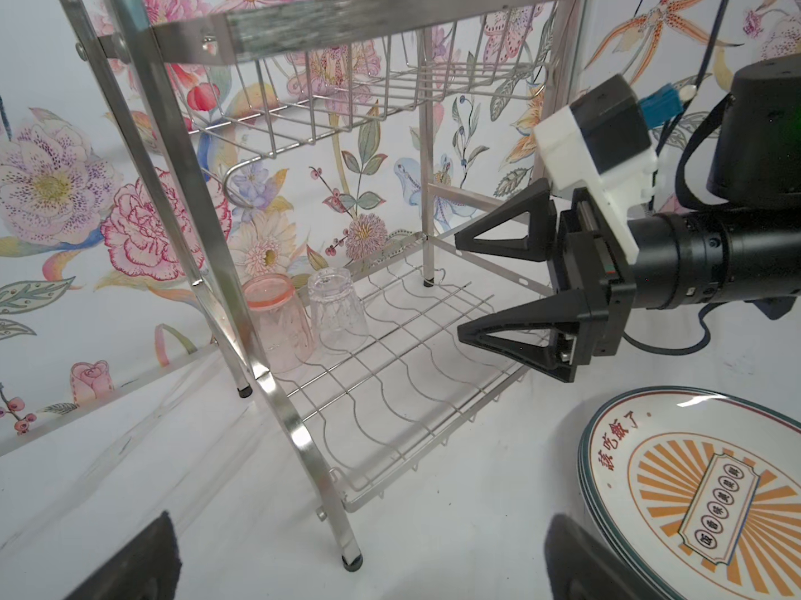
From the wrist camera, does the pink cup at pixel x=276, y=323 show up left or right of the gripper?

left

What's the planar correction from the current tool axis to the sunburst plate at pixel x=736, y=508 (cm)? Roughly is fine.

right: 29 cm; down: 16 cm

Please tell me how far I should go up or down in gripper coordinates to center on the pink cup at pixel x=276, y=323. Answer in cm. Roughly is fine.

down: 8 cm

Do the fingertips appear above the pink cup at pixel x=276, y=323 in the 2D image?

no

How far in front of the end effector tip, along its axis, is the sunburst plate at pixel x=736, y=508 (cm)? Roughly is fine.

13 cm

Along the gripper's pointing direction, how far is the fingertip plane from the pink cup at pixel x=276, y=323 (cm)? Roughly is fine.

28 cm

